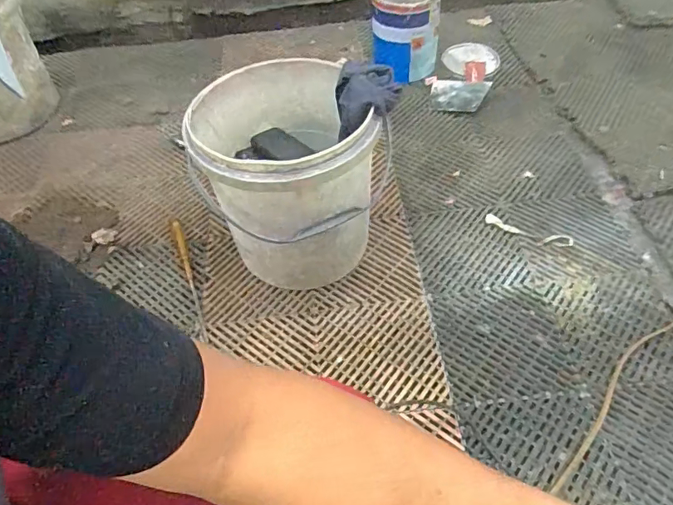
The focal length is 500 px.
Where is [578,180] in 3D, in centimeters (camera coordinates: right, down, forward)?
(50.0, -14.8, 103.9)

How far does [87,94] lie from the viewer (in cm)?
132.1

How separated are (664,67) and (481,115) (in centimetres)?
48.3

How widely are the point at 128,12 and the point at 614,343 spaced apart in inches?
60.49

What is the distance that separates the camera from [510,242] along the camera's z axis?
942mm

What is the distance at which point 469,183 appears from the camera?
3.463 ft

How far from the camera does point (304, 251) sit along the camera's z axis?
2.648 feet

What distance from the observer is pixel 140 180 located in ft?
3.605

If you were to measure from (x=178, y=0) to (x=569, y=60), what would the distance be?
111.3cm

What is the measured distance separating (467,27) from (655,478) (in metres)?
1.203

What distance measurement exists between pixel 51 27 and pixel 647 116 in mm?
1704

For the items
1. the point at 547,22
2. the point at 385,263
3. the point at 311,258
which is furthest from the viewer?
the point at 547,22

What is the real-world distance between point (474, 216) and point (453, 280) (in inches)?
6.30

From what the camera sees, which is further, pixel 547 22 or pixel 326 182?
pixel 547 22

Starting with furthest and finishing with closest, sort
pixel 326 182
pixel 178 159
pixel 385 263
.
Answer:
pixel 178 159 > pixel 385 263 > pixel 326 182

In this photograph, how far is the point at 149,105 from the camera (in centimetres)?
125.6

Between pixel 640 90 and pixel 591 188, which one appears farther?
pixel 640 90

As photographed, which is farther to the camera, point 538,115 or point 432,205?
point 538,115

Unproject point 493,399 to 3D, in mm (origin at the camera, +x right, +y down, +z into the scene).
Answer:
(239, 224, 769)

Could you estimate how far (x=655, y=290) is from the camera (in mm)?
872

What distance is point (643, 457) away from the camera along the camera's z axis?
0.702 metres

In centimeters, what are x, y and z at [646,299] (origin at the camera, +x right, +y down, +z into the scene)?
(53.1, 8.0, 86.1)

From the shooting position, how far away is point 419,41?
46.48 inches
